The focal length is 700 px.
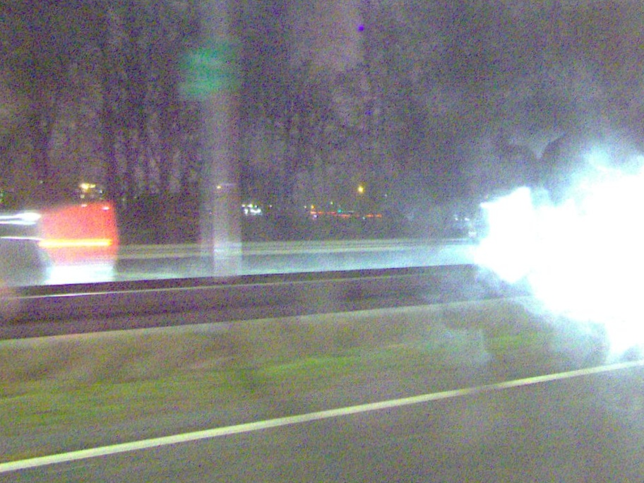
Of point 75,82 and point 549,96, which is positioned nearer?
point 75,82

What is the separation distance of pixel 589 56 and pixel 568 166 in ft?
18.4

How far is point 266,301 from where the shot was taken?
629 centimetres

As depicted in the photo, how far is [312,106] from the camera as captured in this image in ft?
104

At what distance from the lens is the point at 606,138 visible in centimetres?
3090

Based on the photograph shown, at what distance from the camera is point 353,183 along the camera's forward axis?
22.3m

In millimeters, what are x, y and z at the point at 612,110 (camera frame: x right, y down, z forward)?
(12144, -5249, 27925)

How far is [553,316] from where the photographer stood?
7.62 meters

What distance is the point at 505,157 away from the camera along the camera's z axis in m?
26.3

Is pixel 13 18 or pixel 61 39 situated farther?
pixel 61 39

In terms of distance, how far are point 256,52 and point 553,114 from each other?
13761mm

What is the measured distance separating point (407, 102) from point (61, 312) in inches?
1381

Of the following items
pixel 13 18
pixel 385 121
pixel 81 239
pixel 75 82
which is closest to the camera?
pixel 81 239

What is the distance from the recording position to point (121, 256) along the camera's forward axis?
12.3 m

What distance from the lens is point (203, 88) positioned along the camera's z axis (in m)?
6.22

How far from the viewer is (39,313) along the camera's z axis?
5529mm

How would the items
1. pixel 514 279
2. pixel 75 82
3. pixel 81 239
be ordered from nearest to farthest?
pixel 514 279 < pixel 81 239 < pixel 75 82

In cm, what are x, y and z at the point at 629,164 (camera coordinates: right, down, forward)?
(1375, -327, 2993)

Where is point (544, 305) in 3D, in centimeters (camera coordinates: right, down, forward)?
(257, 70, 787)

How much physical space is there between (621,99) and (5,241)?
25.8 meters

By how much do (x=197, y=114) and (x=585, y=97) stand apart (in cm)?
2919

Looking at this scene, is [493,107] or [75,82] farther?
[493,107]

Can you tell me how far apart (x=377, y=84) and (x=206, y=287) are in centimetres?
3862
